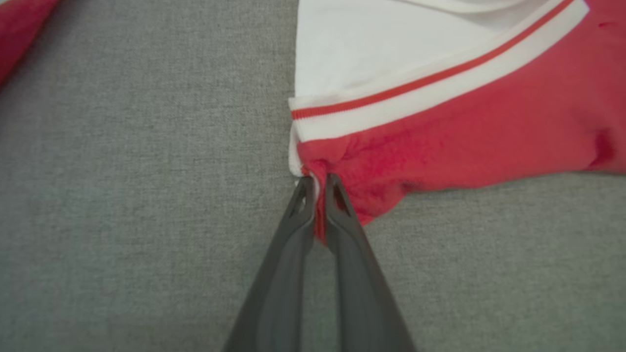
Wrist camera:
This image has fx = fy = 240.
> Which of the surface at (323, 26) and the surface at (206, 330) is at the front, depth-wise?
The surface at (206, 330).
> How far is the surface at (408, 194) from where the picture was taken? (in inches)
About 4.2 inches.
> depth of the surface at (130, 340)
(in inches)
About 3.7 inches.
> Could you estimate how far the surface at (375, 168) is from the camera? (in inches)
About 4.1 inches.
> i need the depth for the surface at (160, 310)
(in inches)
About 3.7 inches.
